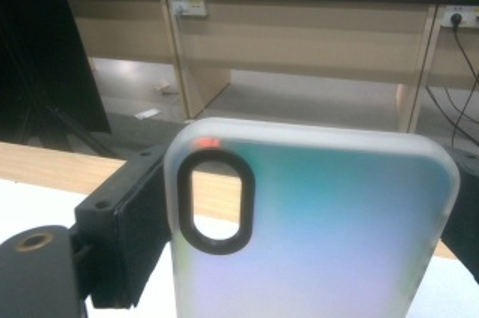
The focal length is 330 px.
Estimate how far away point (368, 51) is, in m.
1.443
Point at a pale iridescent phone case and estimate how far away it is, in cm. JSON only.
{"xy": [352, 189], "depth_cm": 7.6}
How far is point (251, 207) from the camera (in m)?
0.079
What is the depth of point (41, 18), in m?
1.227
